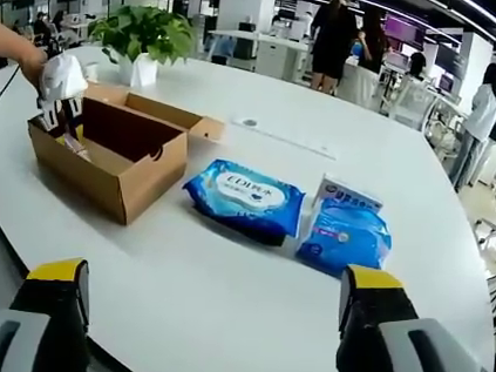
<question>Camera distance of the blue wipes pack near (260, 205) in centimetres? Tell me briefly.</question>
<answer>Roughly 33.6 cm from the viewpoint.</answer>
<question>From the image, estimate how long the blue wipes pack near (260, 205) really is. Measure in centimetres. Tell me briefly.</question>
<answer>Around 16.8 cm, longest side.</answer>
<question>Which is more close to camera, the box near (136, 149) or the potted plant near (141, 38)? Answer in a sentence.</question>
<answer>The box is closer to the camera.</answer>
